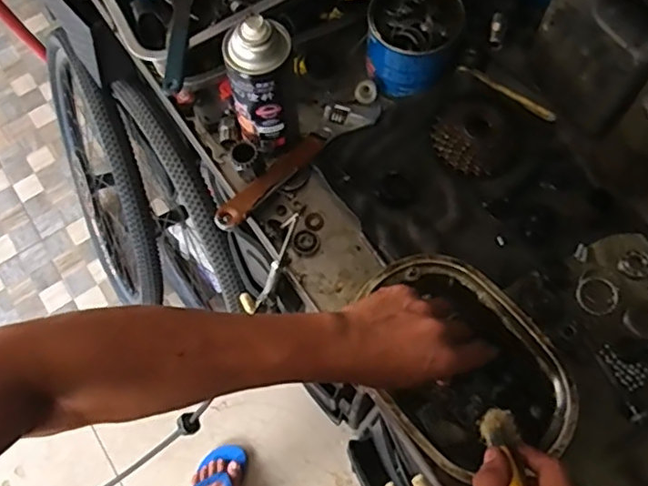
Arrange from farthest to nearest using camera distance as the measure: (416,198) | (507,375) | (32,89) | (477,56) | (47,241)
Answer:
(32,89) → (47,241) → (477,56) → (416,198) → (507,375)

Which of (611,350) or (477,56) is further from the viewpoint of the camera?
(477,56)

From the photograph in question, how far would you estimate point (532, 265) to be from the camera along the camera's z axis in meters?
0.62

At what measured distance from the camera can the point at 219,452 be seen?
4.407 feet

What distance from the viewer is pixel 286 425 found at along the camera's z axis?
4.560ft

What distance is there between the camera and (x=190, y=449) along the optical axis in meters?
1.36

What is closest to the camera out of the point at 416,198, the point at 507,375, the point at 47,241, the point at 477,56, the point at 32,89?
the point at 507,375

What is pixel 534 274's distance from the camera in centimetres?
62.2

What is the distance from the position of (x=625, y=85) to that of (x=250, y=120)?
366 millimetres

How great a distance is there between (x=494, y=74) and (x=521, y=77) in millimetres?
31

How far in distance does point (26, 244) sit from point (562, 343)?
1.44 m

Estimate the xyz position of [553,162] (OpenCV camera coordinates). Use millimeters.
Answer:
(250, -88, 659)

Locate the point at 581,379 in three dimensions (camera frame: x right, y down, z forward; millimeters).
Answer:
(244, 130, 576)

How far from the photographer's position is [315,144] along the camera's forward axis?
0.67 meters

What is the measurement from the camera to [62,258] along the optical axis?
1.57m

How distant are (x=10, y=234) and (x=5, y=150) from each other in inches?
10.62

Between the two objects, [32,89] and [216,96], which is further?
[32,89]

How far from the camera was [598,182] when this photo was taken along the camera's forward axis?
63.3cm

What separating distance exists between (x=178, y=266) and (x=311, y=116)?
782 millimetres

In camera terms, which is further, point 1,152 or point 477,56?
point 1,152

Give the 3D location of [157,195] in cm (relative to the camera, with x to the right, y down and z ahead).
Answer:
(-33.9, -9.8, 120.2)

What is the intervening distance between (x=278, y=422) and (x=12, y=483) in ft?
2.07

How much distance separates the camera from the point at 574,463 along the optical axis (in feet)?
1.82
